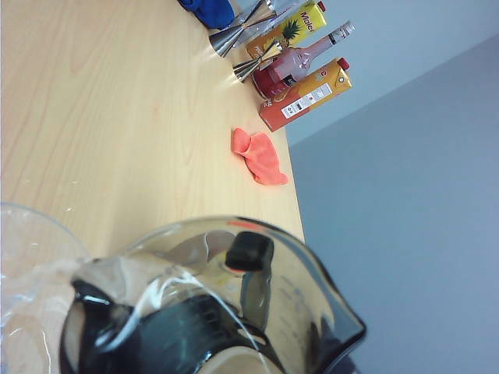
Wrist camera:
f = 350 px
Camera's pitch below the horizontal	26 degrees
